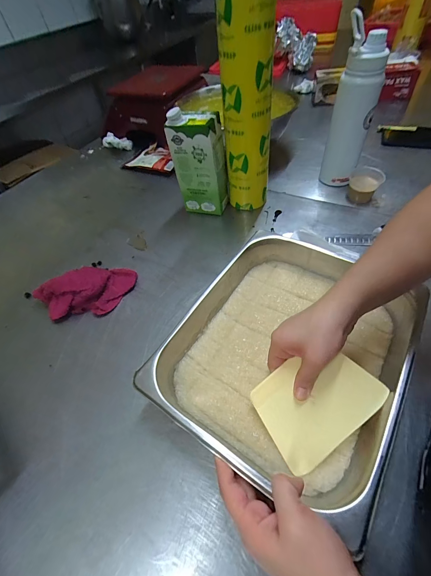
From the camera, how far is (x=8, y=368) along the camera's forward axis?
0.433 metres

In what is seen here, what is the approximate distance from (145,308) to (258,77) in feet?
1.390

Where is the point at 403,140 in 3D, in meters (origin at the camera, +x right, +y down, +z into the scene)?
(0.561, -0.441, 0.799)

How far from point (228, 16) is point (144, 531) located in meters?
0.647

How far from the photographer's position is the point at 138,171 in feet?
2.533

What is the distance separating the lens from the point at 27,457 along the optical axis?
13.93 inches

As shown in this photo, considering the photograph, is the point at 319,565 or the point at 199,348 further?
the point at 199,348

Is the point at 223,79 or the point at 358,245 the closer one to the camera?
the point at 223,79

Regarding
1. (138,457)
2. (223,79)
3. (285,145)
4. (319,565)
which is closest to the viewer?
(319,565)

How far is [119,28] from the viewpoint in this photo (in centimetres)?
200.2

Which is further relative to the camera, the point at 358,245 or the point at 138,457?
the point at 358,245

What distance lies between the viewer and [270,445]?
308mm

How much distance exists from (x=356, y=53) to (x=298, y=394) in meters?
0.614

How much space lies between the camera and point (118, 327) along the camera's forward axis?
1.515ft

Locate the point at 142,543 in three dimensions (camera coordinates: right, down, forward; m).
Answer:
(-0.076, 0.265, 0.285)

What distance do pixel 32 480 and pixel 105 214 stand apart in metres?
0.526

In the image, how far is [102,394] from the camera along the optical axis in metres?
0.394

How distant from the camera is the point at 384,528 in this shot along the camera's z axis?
0.905 feet

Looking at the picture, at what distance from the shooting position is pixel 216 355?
0.381 metres

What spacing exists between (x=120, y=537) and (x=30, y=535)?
0.339ft

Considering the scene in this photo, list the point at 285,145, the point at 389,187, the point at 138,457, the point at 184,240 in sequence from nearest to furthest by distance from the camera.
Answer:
the point at 138,457
the point at 184,240
the point at 389,187
the point at 285,145

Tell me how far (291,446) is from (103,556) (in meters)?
0.225

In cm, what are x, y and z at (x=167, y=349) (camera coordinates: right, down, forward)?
(-6.3, 8.0, 35.6)
